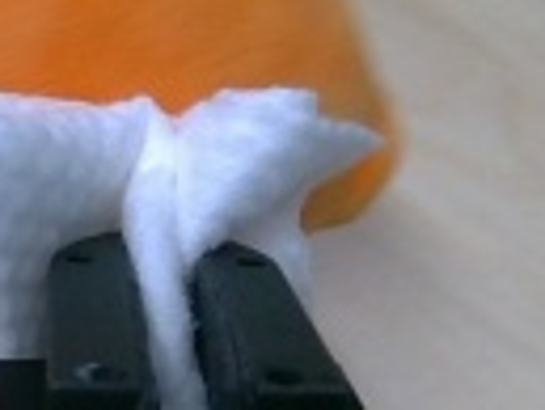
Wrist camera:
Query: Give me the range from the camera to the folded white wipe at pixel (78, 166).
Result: 9.8 cm
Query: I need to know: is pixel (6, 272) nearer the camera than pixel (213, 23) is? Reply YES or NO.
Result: YES
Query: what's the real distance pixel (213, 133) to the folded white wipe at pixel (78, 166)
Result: 2.0 cm
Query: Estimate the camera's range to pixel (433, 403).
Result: 17.3 cm
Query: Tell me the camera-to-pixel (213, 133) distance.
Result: 11.1 cm
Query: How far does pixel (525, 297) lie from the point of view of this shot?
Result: 19.0 cm
